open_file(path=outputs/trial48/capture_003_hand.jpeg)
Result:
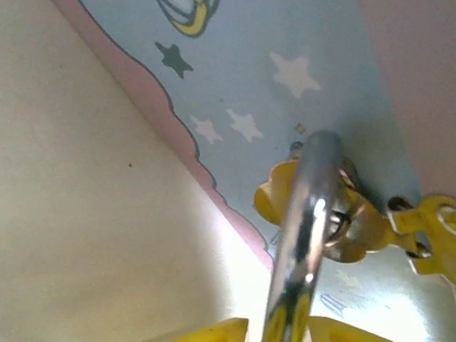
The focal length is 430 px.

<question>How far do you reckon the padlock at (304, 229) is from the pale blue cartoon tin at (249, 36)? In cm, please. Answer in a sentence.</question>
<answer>The estimated distance from the pale blue cartoon tin at (249, 36) to the padlock at (304, 229) is 2.5 centimetres.</answer>
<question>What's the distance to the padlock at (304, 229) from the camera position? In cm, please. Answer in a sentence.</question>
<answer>The distance between the lens and the padlock at (304, 229) is 5.5 centimetres.</answer>
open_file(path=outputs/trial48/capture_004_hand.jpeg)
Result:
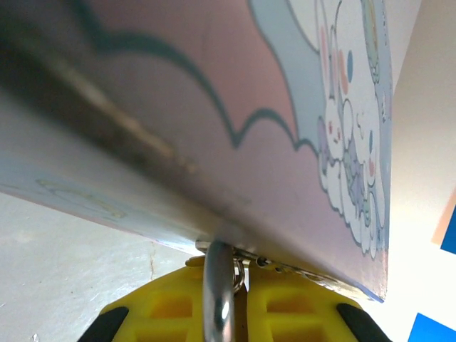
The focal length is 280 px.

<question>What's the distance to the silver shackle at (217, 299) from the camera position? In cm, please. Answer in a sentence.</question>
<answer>From the viewpoint of this photo, the silver shackle at (217, 299) is 5.6 centimetres away.</answer>
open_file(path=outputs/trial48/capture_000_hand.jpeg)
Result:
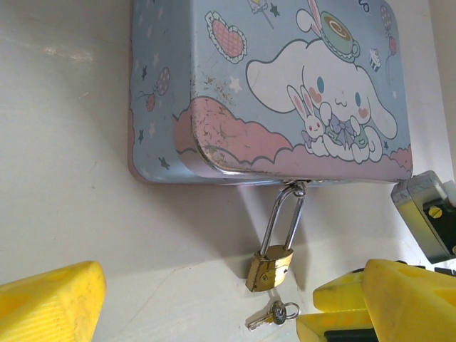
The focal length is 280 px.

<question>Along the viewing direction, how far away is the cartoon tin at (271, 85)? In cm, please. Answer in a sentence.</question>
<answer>The picture puts the cartoon tin at (271, 85) at a depth of 11.6 centimetres.</answer>
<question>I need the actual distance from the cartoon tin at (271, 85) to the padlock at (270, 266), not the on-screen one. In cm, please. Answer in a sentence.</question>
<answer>The actual distance between the cartoon tin at (271, 85) and the padlock at (270, 266) is close to 11.4 centimetres.</answer>
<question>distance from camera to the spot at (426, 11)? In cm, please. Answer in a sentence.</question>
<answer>The distance from the camera to the spot at (426, 11) comes out to 50.6 centimetres.</answer>
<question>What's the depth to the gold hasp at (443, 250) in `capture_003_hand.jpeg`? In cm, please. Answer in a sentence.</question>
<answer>The gold hasp at (443, 250) in `capture_003_hand.jpeg` lies at roughly 6.0 centimetres from the camera.</answer>
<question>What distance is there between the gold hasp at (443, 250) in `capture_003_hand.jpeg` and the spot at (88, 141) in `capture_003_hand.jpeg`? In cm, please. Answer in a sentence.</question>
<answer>From the gold hasp at (443, 250) in `capture_003_hand.jpeg` to the spot at (88, 141) in `capture_003_hand.jpeg` it is 6.5 centimetres.</answer>
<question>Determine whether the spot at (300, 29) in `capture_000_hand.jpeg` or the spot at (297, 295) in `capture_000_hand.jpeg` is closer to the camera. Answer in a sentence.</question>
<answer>Checking the spot at (300, 29) in `capture_000_hand.jpeg` against the spot at (297, 295) in `capture_000_hand.jpeg`, the one with less depth is the spot at (300, 29) in `capture_000_hand.jpeg`.</answer>
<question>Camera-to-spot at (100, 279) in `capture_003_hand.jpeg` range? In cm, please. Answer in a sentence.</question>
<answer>The z-distance from the camera to the spot at (100, 279) in `capture_003_hand.jpeg` is 9.1 centimetres.</answer>
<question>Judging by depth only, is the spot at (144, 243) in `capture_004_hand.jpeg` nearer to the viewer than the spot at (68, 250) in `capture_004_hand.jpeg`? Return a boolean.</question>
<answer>false</answer>
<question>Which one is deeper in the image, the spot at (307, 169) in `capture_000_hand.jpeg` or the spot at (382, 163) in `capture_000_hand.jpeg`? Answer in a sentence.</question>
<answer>Of the spot at (382, 163) in `capture_000_hand.jpeg` and the spot at (307, 169) in `capture_000_hand.jpeg`, the more remote from the camera is the spot at (382, 163) in `capture_000_hand.jpeg`.</answer>
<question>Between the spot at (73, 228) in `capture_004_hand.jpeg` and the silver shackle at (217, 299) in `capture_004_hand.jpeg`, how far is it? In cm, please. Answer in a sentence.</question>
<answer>The segment joining the silver shackle at (217, 299) in `capture_004_hand.jpeg` and the spot at (73, 228) in `capture_004_hand.jpeg` has a length of 9.5 centimetres.</answer>
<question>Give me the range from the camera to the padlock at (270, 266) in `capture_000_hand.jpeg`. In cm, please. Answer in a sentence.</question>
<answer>Looking through the camera, the padlock at (270, 266) in `capture_000_hand.jpeg` is about 17.8 centimetres away.</answer>
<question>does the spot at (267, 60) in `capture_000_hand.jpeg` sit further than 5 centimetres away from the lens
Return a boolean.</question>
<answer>true</answer>
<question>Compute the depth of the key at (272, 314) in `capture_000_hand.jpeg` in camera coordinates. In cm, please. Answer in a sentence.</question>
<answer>Looking through the camera, the key at (272, 314) in `capture_000_hand.jpeg` is about 19.6 centimetres away.</answer>
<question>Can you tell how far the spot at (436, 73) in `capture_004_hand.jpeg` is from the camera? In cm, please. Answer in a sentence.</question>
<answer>The spot at (436, 73) in `capture_004_hand.jpeg` appears at a camera distance of 48.6 centimetres.</answer>
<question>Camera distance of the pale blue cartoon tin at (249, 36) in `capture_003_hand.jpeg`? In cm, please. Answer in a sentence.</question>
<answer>The pale blue cartoon tin at (249, 36) in `capture_003_hand.jpeg` sits 5.3 centimetres from the camera.</answer>
